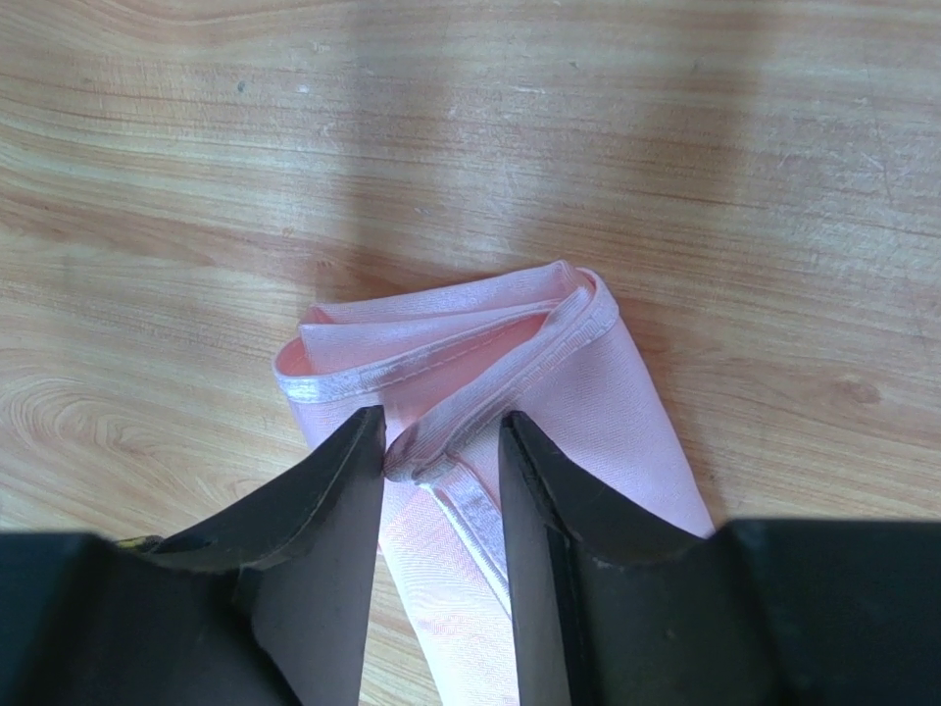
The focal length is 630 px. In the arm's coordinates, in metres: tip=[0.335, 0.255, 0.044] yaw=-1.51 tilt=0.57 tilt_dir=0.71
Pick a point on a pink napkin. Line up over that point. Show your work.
Pink napkin: at (460, 354)
Spot straight below the gripper: (438, 423)
Offset right in the image ≈ 0.001 m
Offset up in the image ≈ 0.013 m
Image right, in the arm's axes = (cos(yaw), sin(yaw)) = (cos(-1.51), sin(-1.51)) = (0.061, -0.998)
Image up, in the arm's axes = (-sin(yaw), cos(yaw)) = (0.998, 0.061)
Move = offset right × image right + offset up × image up = 0.001 × (0.061, -0.998) + 0.013 × (0.998, 0.061) = (0.013, 0.000) m
New position = tip + move = (0.335, 0.255) + (0.013, 0.000) = (0.348, 0.255) m
Length of the move = √(0.013² + 0.000²) = 0.013 m
Lined up before moving (within 0.02 m)? 0.013 < 0.02, so yes
